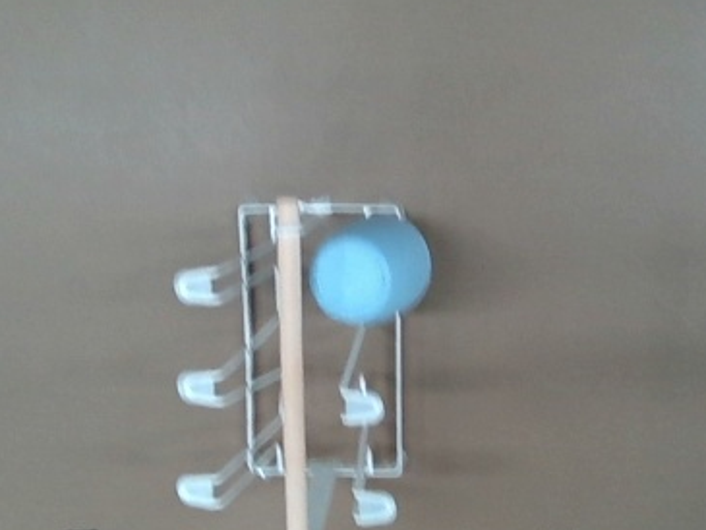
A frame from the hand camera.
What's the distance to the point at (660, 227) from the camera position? around 59.9 centimeters
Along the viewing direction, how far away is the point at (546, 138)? around 59.8 centimeters
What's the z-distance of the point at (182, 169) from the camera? around 62.8 centimeters
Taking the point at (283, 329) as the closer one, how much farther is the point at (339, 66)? around 14.9 centimeters
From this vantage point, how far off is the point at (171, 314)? around 64.4 centimeters
